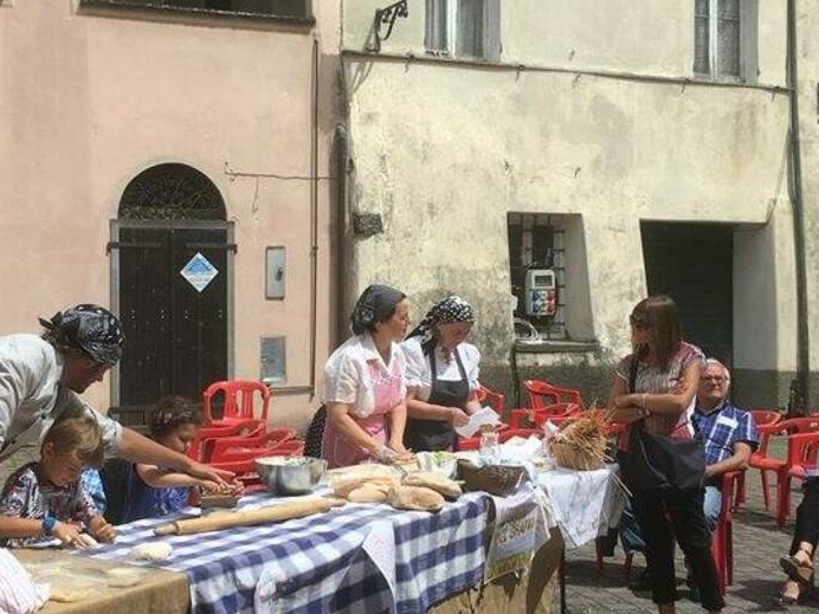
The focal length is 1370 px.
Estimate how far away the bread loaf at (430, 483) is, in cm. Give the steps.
Edge pixels: (405, 475), (461, 495)
True size ~ 24.7 cm
Apparent size = sqrt((461 - 405)**2 + (495 - 475)**2) = 59 px
Depth = focal length * true size / apparent size = 1370 * 24.7 / 59 = 573.5 cm
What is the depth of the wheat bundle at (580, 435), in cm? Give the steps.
Edge pixels: (549, 439), (609, 439)
True size ~ 29.8 cm
Apparent size = 609 - 549 = 60 px
Depth = focal length * true size / apparent size = 1370 * 29.8 / 60 = 680.4 cm
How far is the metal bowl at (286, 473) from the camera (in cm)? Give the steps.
Edge pixels: (256, 471), (324, 471)
True size ~ 27.6 cm
Apparent size = 324 - 256 = 68 px
Depth = focal length * true size / apparent size = 1370 * 27.6 / 68 = 556.1 cm
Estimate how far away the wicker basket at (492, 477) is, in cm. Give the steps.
Edge pixels: (456, 469), (528, 478)
True size ~ 31.6 cm
Apparent size = sqrt((528 - 456)**2 + (478 - 469)**2) = 73 px
Depth = focal length * true size / apparent size = 1370 * 31.6 / 73 = 593.0 cm
